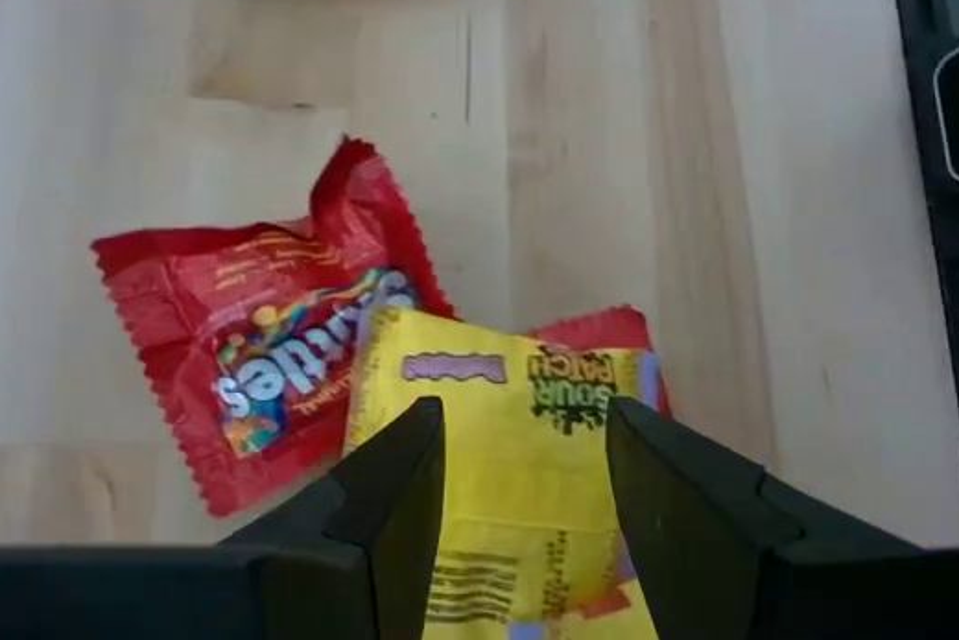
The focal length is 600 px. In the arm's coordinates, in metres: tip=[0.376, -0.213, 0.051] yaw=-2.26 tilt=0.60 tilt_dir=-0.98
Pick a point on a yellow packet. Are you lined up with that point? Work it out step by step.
Yellow packet: pixel (506, 397)
Going straight down, the gripper lands at: (500, 427)
Gap right in the image ≈ 0.001 m
Gap up in the image ≈ 0.006 m
Image right, in the arm's axes = (cos(yaw), sin(yaw)) = (cos(-2.26), sin(-2.26)) = (-0.636, -0.772)
Image up, in the arm's axes = (-sin(yaw), cos(yaw)) = (0.772, -0.636)
Move = gap right * image right + gap up * image up = 0.001 * (-0.636, -0.772) + 0.006 * (0.772, -0.636) = (0.004, -0.005) m
Target = tip + move = (0.376, -0.213) + (0.004, -0.005) = (0.380, -0.218) m
Length of the move = sqrt(0.004^2 + (-0.005)^2) = 0.006 m
Lined up (within 0.02 m)? 0.006 < 0.02, so yes
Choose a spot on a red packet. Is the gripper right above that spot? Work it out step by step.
Red packet: pixel (257, 351)
Going straight down, the gripper lands at: (500, 427)
Gap right in the image ≈ -0.054 m
Gap up in the image ≈ 0.017 m
Image right, in the arm's axes = (cos(yaw), sin(yaw)) = (cos(-2.26), sin(-2.26)) = (-0.636, -0.772)
Image up, in the arm's axes = (-sin(yaw), cos(yaw)) = (0.772, -0.636)
Move = gap right * image right + gap up * image up = -0.054 * (-0.636, -0.772) + 0.017 * (0.772, -0.636) = (0.047, 0.031) m
Target = tip + move = (0.376, -0.213) + (0.047, 0.031) = (0.423, -0.182) m
Length of the move = sqrt(0.047^2 + 0.031^2) = 0.056 m
Lined up (within 0.02 m)? 0.056 >= 0.02, so no
